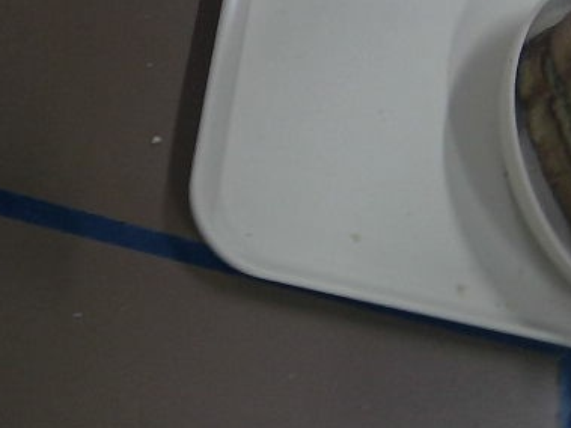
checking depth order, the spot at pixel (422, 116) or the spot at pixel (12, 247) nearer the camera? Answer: the spot at pixel (12, 247)
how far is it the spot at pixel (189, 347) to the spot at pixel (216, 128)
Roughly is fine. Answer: around 4 inches
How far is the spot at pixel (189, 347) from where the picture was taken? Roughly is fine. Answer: around 11 inches
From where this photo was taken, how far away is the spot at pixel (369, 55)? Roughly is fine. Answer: around 13 inches
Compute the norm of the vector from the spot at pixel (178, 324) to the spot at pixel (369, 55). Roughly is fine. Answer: around 6 inches
